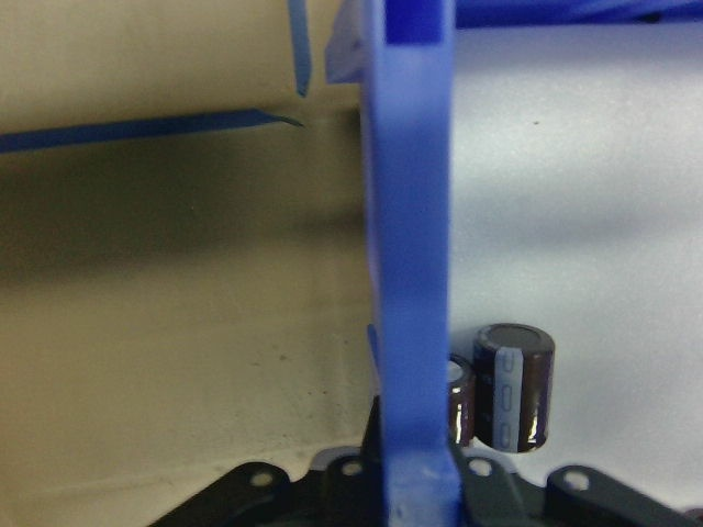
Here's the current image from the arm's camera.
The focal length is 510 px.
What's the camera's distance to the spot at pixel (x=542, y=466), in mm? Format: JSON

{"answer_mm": 397}

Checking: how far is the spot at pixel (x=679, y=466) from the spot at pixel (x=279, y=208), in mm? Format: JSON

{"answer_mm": 392}

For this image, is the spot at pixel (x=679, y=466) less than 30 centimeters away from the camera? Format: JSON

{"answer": false}

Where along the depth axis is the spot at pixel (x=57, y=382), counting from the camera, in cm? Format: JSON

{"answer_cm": 32.3}

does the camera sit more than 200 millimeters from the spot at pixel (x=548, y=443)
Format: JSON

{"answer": true}

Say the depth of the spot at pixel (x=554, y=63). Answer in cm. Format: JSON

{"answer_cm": 30.1}

